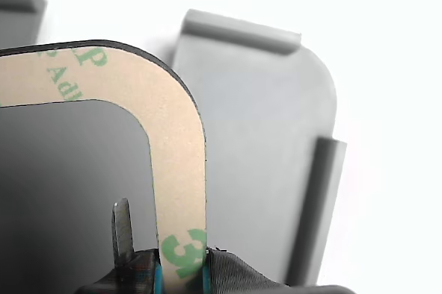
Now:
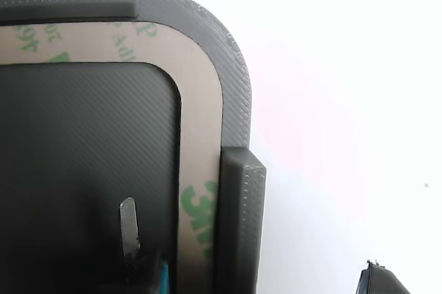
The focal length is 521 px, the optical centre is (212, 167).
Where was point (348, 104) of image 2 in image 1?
[376, 135]
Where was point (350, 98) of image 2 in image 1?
[378, 132]
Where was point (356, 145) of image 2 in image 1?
[379, 163]
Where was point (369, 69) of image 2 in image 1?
[391, 115]
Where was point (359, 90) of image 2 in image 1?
[384, 127]
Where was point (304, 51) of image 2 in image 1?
[353, 97]
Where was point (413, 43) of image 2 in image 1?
[420, 101]
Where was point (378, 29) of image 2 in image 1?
[399, 90]
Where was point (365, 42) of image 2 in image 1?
[390, 97]
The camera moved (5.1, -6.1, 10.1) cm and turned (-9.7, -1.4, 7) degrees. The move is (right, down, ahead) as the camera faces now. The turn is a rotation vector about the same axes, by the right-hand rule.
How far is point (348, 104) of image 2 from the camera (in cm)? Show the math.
In image 1: (376, 135)
Lens distortion: too large to triangulate
Depth ≈ 20.6 cm
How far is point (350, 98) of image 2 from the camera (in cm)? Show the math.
In image 1: (378, 132)
Lens distortion: too large to triangulate
Depth ≈ 20.6 cm
